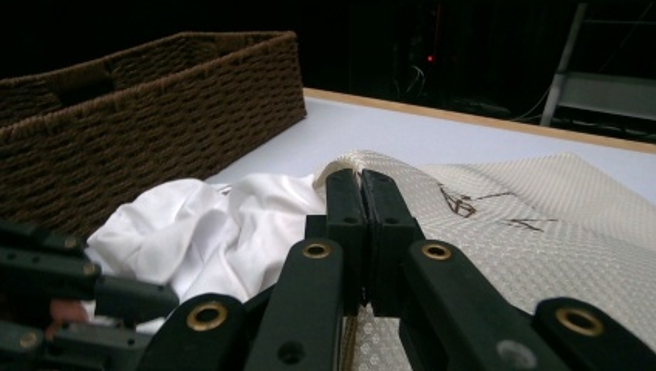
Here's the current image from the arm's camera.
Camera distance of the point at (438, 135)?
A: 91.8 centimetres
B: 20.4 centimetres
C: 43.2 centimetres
C
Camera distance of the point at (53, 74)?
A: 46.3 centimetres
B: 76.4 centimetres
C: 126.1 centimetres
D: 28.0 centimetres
A
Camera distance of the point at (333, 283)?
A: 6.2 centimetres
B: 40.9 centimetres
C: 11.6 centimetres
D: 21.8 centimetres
A
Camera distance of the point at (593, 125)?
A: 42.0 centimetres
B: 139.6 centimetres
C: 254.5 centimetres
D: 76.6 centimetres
B
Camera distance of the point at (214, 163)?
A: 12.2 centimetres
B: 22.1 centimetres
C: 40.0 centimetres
C
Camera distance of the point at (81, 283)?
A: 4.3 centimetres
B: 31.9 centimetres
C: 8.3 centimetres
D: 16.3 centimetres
D
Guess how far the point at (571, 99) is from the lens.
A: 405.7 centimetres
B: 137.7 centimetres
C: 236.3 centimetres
B
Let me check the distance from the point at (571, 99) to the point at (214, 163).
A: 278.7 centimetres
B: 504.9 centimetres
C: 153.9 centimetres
C
